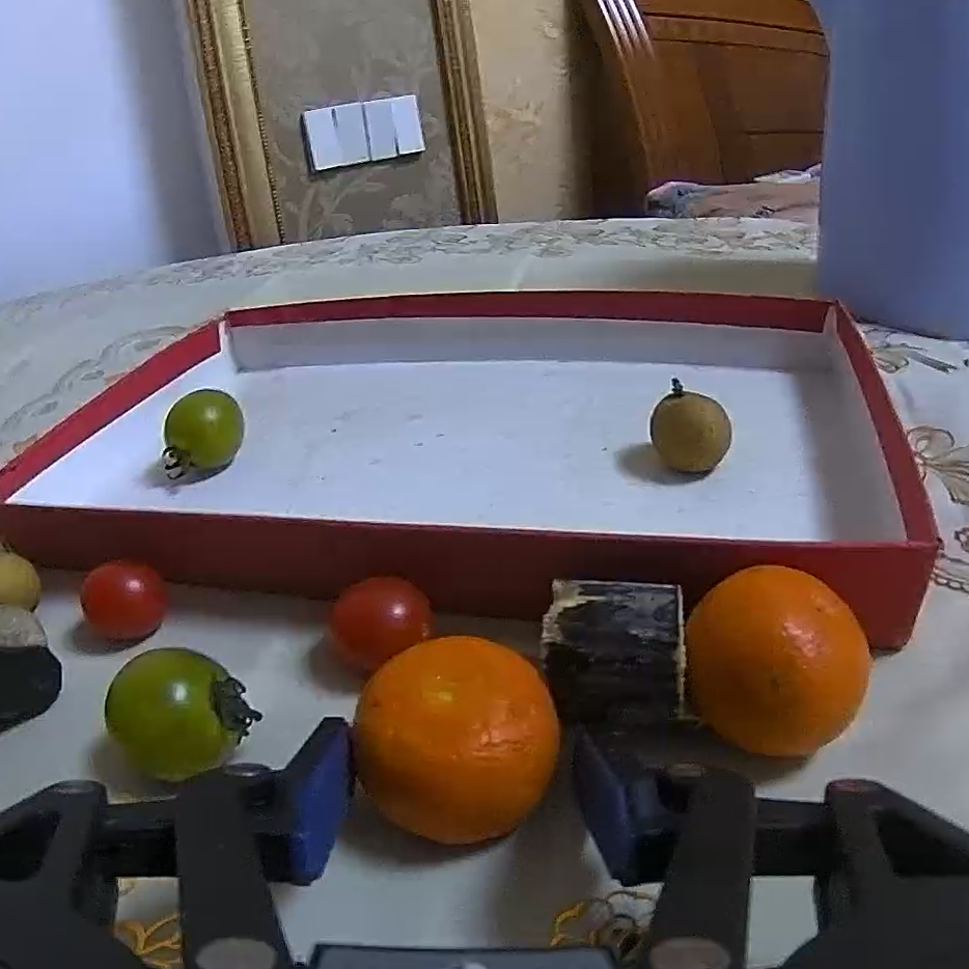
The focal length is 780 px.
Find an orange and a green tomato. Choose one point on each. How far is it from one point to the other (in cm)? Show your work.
Orange: at (453, 722), depth ≈ 13.0 cm
Green tomato: at (176, 713), depth ≈ 16.6 cm
Difference across the image ≈ 6.4 cm
Depth difference = 16.6 − 13.0 = 3.6 cm
Straight-line distance = √(difference across the image² + depth difference²) = √(6.4² + 3.6²) = 7.3 cm
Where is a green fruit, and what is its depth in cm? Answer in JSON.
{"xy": [205, 422], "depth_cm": 30.1}
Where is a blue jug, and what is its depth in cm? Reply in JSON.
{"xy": [938, 216], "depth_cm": 33.9}
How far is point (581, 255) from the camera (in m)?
0.549
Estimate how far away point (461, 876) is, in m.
0.148
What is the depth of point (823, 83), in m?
1.296
